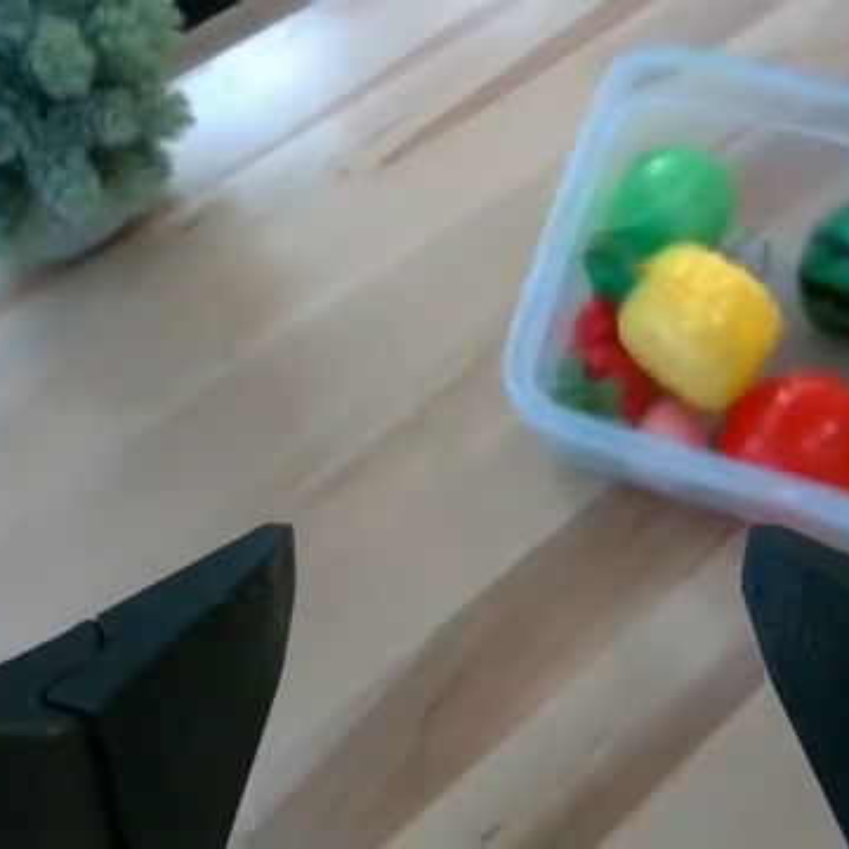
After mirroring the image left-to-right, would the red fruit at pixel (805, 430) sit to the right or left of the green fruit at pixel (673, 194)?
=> Left.
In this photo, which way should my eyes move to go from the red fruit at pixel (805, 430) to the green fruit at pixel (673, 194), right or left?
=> Left.
